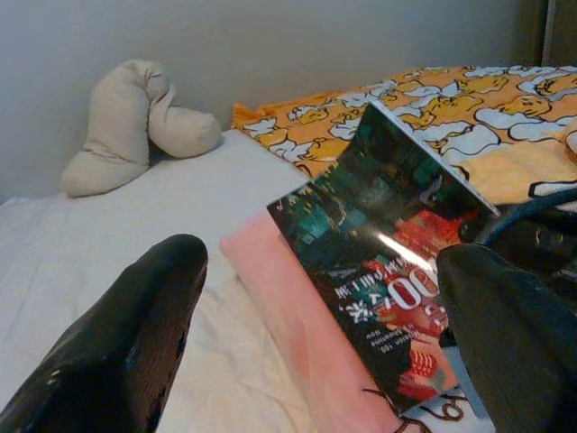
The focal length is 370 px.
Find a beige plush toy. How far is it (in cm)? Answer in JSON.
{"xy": [132, 107], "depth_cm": 102.1}
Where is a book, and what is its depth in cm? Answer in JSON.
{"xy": [367, 225], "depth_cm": 30.1}
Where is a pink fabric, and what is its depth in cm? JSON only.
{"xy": [329, 372], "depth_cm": 23.8}
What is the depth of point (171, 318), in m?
0.079
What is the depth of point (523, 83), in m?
0.935
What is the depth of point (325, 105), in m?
1.199
